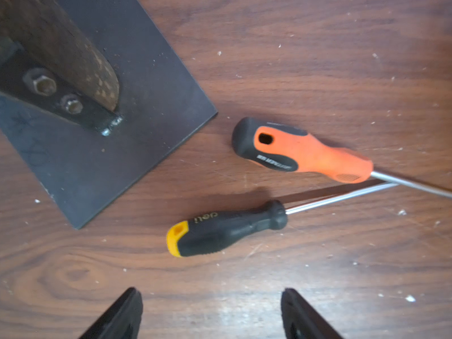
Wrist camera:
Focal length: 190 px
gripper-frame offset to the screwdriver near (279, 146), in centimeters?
The three-part move needed to put the fingertips on the screwdriver near (279, 146) is 4.6cm to the right, 5.2cm up and 5.9cm forward.

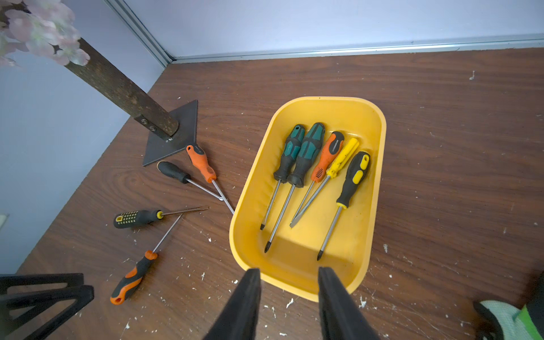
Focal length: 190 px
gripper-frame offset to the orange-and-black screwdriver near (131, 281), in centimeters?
The three-part move needed to put the fingertips on the orange-and-black screwdriver near (131, 281) is 25.3cm to the left, 20.3cm down and 14.0cm forward.

